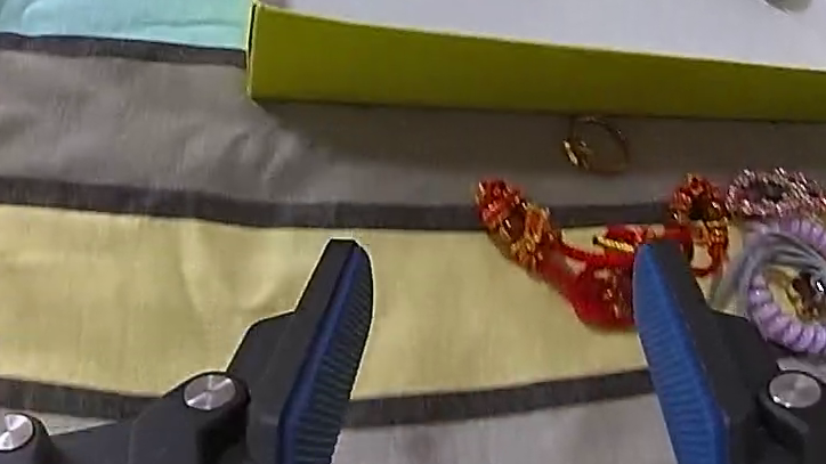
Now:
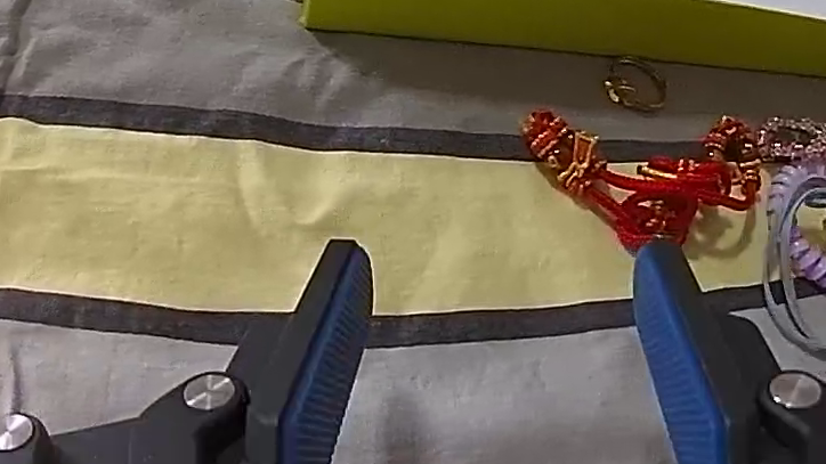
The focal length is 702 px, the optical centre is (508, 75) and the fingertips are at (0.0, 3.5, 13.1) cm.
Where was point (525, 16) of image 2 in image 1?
[478, 78]
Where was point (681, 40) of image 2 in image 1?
[646, 95]
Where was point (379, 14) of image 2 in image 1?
[324, 82]
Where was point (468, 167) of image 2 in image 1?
[416, 241]
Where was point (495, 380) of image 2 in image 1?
out of view
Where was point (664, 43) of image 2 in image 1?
[628, 99]
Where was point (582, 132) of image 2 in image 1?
[535, 203]
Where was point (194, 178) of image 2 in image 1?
[138, 260]
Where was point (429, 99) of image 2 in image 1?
[376, 171]
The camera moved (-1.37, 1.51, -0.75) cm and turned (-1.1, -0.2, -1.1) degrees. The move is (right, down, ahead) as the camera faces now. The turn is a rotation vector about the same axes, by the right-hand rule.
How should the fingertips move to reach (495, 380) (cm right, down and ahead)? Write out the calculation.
Same point in image 1: out of view, so can't triangulate
Depth ~ 15.0 cm
Right of the camera ~ -0.3 cm
Down from the camera ~ 7.0 cm
From the fingertips = (right, down, depth) - fingertips = (-0.3, 7.0, 15.0) - (0.0, 3.5, 13.1) = (-0.3, 3.5, 1.9) cm
Between the fingers? no
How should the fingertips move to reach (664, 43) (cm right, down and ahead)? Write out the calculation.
Same point in image 1: (628, 99)
Lens distortion: small
Corrected for the turn = (628, 99) rotated by (1.1, 0.2, 1.1) degrees = (630, 88)
Disparity in y = 88 - 43 = 45 px
Pixels from centre = 88 - 75 = 13 px
Depth = (focal length * move down - pixels from centre * move ahead) / disparity = (702 * 1.51 - 13 * (-0.75)) / 45 = (1060.02 - (-9.75)) / 45 = 1069.77 / 45 = 23.8 cm
Right of the camera = (x - centre x) * depth / focal length = (664 - 508) * 23.8 / 702 = 5.3 cm
Down from the camera = (y - centre y) * depth / focal length = (43 - 75) * 23.8 / 702 = -1.1 cm
From the fingertips = (right, down, depth) - fingertips = (5.3, -1.1, 23.8) - (0.0, 3.5, 13.1) = (5.3, -4.6, 10.7) cm
Between the fingers? no
